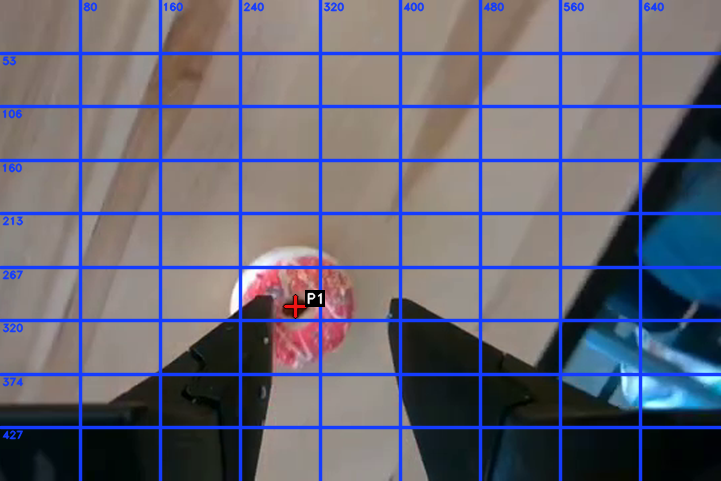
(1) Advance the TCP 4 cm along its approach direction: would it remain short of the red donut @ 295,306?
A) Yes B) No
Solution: A) Yes
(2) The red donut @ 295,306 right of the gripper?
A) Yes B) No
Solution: B) No
